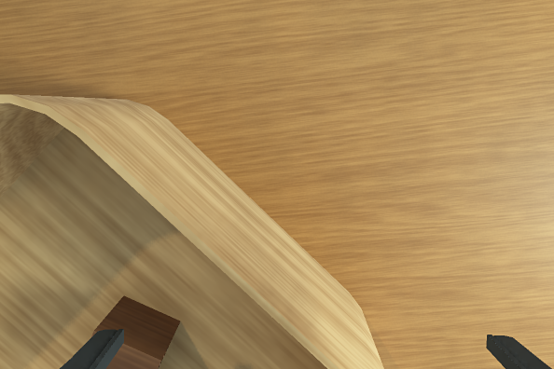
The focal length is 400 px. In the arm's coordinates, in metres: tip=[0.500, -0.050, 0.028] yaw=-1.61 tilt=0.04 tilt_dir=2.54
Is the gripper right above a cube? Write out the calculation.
Cube: pixel (139, 339)
Where the gripper would land: (298, 255)
Offset right in the image ≈ -0.067 m
Offset up in the image ≈ -0.030 m
Image right, in the arm's axes = (cos(yaw), sin(yaw)) = (cos(-1.61), sin(-1.61)) = (-0.039, -0.999)
Image up, in the arm's axes = (-sin(yaw), cos(yaw)) = (0.999, -0.039)
Move = offset right × image right + offset up × image up = -0.067 × (-0.039, -0.999) + (-0.030) × (0.999, -0.039) = (-0.027, 0.068) m
Goal = tip + move = (0.500, -0.050) + (-0.027, 0.068) = (0.473, 0.018) m
Length of the move = √((-0.027)² + 0.068²) = 0.073 m
Lined up (within 0.02 m)? 0.073 ≥ 0.02, so no
